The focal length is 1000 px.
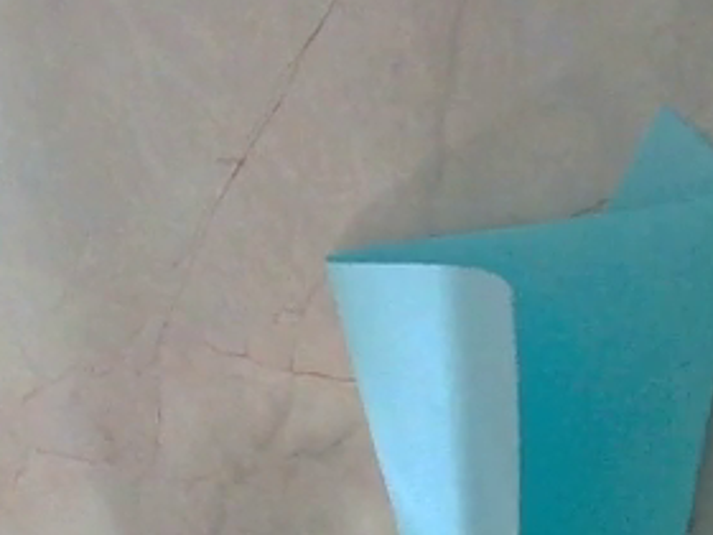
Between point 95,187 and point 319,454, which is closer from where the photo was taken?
point 319,454

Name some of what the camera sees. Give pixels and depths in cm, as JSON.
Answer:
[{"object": "paper", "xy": [617, 454], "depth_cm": 13.1}]

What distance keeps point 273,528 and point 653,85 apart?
0.13m

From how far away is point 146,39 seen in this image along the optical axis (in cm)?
20.3

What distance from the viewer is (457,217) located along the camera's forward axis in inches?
5.94

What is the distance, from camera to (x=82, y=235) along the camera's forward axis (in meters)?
0.25

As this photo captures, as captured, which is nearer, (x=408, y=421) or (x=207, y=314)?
(x=408, y=421)

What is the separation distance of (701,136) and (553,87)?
0.073 feet

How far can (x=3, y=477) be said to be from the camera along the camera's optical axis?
1.118ft

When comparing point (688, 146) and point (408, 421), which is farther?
point (408, 421)

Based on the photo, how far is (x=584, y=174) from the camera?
0.431ft

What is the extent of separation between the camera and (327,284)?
179 mm

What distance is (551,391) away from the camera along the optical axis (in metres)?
0.14

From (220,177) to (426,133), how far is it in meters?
0.06

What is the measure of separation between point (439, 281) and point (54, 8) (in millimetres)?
120

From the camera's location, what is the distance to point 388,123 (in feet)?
0.52

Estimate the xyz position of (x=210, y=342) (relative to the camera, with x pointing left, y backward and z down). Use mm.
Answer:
(31, -215, 16)

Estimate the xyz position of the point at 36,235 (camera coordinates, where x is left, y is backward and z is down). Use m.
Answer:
(0.081, -0.266, -0.007)
